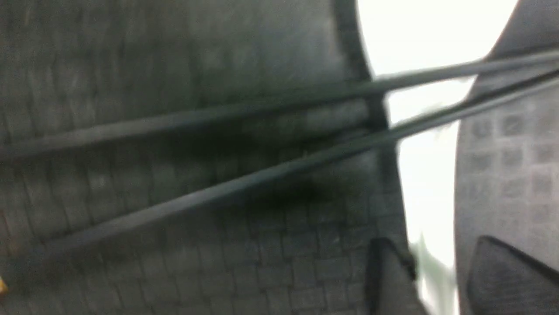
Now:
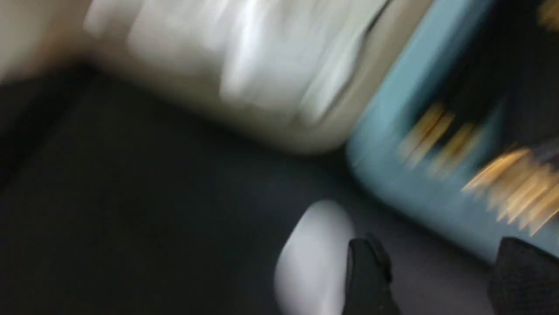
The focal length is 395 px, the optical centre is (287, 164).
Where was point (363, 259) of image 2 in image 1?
on the gripper
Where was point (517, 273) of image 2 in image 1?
on the gripper
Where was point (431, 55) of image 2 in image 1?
out of view
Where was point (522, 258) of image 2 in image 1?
on the gripper
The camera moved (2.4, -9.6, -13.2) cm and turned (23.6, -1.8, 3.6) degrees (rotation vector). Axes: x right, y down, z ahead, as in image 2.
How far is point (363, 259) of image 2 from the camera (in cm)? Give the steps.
Match in image 1: it moves with the camera, so can't triangulate
Estimated depth ≈ 9.7 cm
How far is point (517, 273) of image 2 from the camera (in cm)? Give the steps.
Match in image 1: it moves with the camera, so can't triangulate
Estimated depth ≈ 9.6 cm
